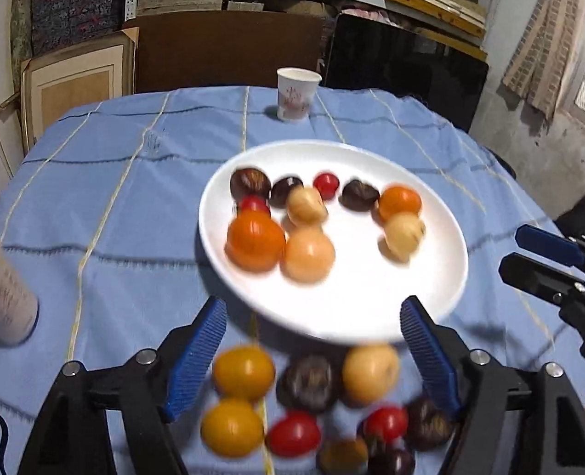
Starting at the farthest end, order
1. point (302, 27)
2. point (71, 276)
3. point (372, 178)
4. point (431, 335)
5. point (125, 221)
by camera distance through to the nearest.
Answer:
point (302, 27)
point (372, 178)
point (125, 221)
point (71, 276)
point (431, 335)

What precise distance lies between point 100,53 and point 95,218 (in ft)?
3.645

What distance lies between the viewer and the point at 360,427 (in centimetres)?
15.1

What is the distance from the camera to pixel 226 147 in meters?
0.369

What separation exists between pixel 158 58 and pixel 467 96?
1642 mm

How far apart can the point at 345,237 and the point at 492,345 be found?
0.184 m

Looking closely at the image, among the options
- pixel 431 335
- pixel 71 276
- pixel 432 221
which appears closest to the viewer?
pixel 431 335

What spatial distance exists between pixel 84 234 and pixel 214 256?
15.9 cm

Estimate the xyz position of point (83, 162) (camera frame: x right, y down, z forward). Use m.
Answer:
(-0.295, -0.101, 0.307)

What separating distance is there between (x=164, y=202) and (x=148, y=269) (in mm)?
87

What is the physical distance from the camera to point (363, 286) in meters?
0.233

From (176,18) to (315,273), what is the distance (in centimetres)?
124.3

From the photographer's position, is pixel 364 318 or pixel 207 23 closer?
pixel 364 318

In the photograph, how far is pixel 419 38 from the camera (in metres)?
1.002

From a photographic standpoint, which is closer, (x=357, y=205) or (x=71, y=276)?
(x=71, y=276)

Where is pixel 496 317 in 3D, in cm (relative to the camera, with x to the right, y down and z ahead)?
(20.7, 8.4, 22.6)

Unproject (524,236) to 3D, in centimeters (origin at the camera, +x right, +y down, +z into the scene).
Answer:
(16.9, 0.1, 15.6)

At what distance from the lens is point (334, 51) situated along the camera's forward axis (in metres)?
1.029

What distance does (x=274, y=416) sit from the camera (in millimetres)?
160

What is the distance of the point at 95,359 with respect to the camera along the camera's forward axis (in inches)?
6.27

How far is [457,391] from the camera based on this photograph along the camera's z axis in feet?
0.196

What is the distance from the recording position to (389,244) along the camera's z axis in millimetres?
244

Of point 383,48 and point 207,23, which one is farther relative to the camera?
point 383,48
